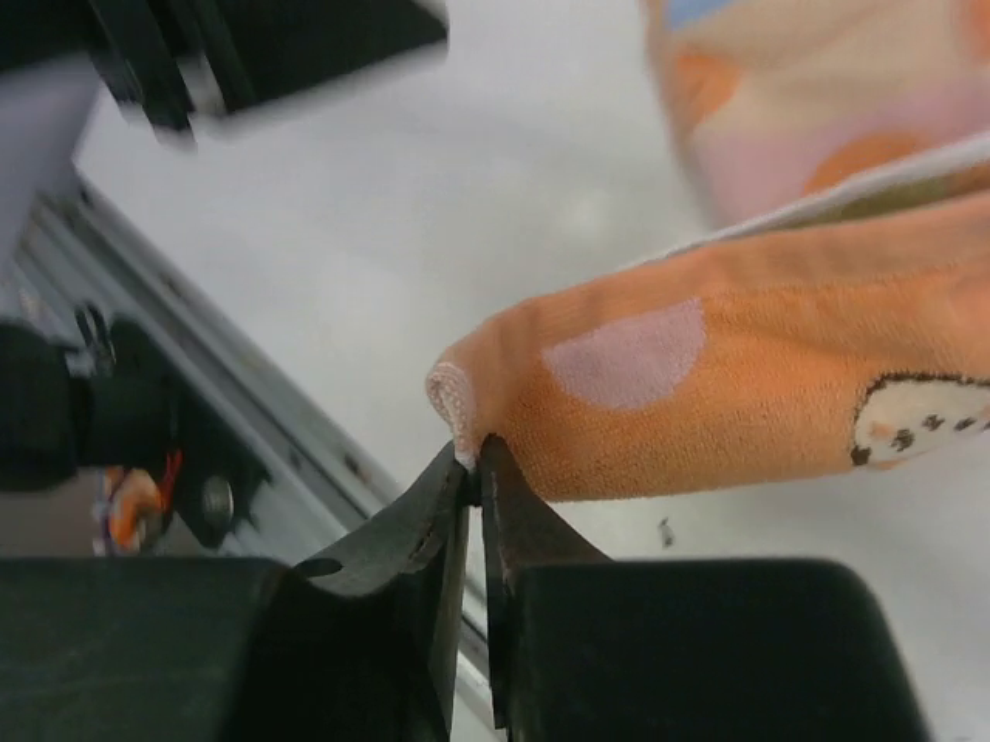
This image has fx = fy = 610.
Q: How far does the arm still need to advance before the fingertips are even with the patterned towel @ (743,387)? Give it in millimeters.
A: Around 21 millimeters to go.
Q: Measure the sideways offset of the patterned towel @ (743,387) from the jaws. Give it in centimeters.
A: 7.1 centimeters right, more or less.
